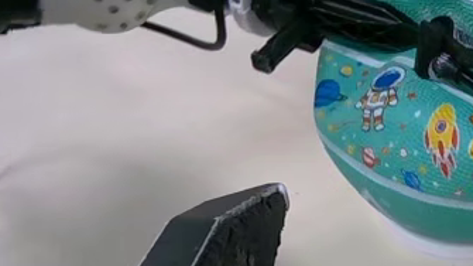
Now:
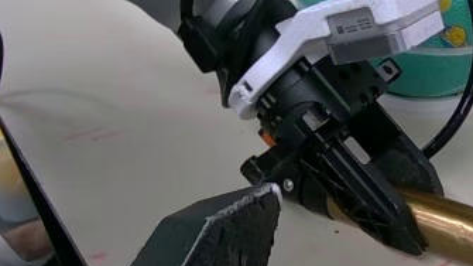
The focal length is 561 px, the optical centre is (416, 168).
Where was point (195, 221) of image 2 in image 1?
on the gripper
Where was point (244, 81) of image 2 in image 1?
out of view
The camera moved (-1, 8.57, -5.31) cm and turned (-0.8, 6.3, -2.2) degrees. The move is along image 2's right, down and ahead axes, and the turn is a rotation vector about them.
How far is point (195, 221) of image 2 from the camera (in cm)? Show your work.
Match in image 1: it moves with the camera, so can't triangulate
Depth by eye ~ 7.5 cm
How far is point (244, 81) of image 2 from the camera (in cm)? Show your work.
Match in image 1: out of view, so can't triangulate
Depth by eye ~ 25.3 cm
